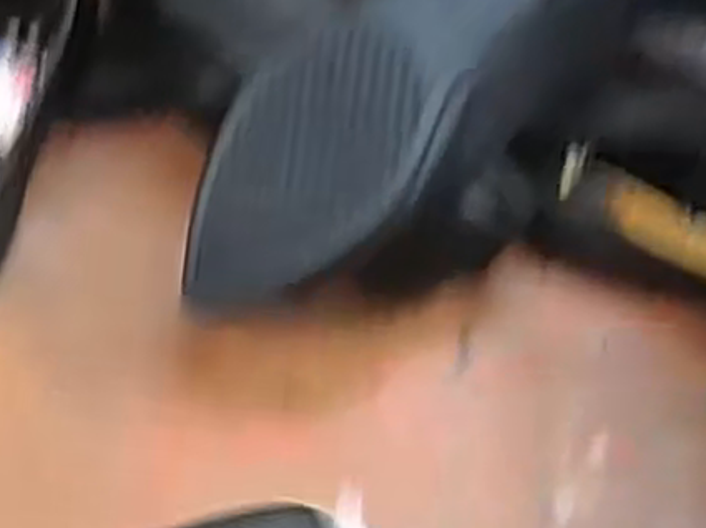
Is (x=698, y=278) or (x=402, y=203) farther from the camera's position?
(x=698, y=278)

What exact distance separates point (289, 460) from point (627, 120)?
0.683 ft

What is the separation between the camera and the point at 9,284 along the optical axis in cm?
52.1

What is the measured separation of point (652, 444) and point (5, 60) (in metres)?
0.343

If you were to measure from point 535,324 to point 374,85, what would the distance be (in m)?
0.137

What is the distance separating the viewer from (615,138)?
541 millimetres

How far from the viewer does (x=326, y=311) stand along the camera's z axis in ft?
1.724

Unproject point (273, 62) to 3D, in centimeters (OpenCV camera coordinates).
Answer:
(-3.2, -8.0, 48.0)

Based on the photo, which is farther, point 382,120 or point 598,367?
point 598,367

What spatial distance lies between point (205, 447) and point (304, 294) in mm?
85

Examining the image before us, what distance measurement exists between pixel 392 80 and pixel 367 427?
0.465 feet

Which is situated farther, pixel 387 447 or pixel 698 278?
pixel 698 278

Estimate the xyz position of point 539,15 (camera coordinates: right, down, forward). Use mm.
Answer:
(72, -97, 483)

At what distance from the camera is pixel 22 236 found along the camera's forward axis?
0.531 meters

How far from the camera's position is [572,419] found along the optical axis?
511mm

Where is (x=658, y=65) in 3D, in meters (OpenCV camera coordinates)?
(0.127, -0.083, 0.522)

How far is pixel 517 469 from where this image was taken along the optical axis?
19.47 inches

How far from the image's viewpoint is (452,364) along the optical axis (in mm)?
519

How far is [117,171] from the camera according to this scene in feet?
1.810

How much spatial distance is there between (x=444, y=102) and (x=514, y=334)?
115mm

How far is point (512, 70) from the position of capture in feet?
1.603
